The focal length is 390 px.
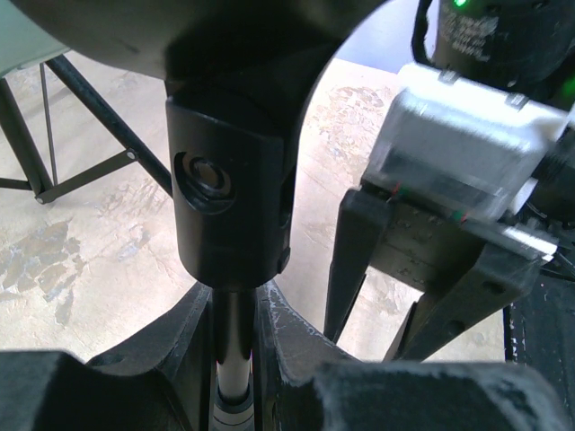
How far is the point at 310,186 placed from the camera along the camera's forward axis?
18.08 inches

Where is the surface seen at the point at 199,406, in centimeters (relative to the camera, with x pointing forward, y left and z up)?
(8.2, 1.9, -4.1)

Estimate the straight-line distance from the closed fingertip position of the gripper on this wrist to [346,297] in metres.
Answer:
0.07

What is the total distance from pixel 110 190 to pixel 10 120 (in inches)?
4.98

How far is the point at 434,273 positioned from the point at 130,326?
248 millimetres

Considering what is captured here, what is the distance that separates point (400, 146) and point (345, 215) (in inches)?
2.14

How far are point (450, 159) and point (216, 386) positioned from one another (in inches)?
3.83

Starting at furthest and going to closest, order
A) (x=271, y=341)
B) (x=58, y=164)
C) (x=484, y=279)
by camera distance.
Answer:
(x=58, y=164), (x=484, y=279), (x=271, y=341)

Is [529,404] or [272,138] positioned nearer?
[529,404]

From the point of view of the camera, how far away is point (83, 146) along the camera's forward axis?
1.483ft

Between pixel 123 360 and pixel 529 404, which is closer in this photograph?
pixel 529 404

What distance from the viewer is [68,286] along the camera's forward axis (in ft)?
1.09

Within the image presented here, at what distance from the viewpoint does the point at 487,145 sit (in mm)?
109

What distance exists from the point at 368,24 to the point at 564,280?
485 mm

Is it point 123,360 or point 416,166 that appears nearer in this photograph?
point 123,360

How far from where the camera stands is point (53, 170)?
41.4 centimetres

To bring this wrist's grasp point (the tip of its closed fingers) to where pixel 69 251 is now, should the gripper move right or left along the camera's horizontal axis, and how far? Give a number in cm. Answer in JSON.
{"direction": "left", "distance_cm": 19.1}

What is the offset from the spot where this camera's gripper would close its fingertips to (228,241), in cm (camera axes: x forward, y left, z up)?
(-6.4, -0.6, 2.1)

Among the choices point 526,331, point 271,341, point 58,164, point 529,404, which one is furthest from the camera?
point 58,164

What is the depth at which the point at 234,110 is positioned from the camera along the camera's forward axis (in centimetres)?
6.9

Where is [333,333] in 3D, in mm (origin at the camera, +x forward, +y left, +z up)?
(207, -24, -63)

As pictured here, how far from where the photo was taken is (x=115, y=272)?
0.35 m

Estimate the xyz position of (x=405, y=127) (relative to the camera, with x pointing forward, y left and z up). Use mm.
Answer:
(115, -34, 26)

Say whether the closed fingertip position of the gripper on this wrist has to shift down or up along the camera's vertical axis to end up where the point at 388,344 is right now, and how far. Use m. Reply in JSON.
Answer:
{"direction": "down", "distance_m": 0.086}

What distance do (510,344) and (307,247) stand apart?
201mm

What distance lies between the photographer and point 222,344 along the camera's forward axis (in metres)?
0.11

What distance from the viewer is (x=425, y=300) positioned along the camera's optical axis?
20.4 cm
